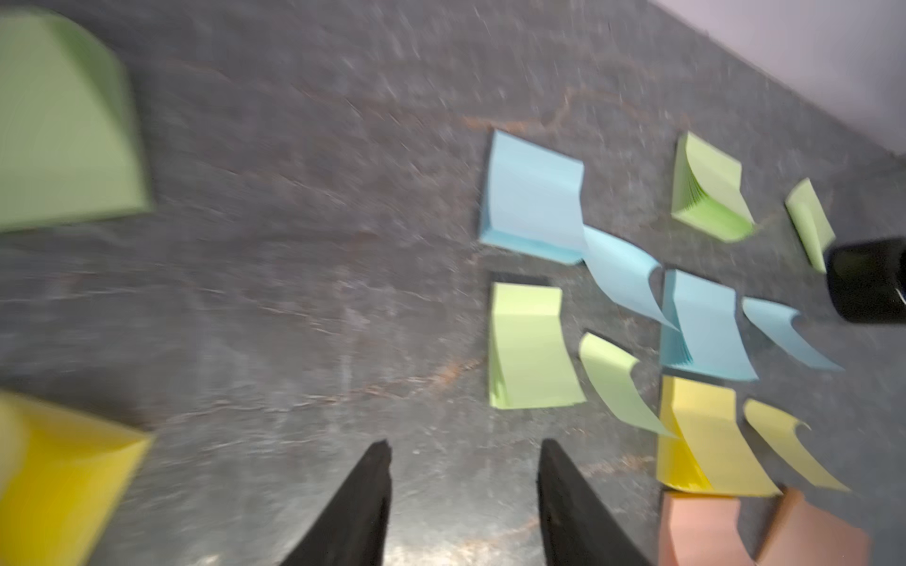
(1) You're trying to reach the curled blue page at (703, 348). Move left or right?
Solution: right
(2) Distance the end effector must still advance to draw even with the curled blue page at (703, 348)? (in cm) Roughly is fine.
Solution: 14 cm
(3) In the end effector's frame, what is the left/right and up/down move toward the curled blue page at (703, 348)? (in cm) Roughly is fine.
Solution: 20 cm to the right, then 7 cm down
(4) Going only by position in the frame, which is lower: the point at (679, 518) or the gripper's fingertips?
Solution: the point at (679, 518)
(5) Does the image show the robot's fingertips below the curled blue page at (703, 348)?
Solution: yes
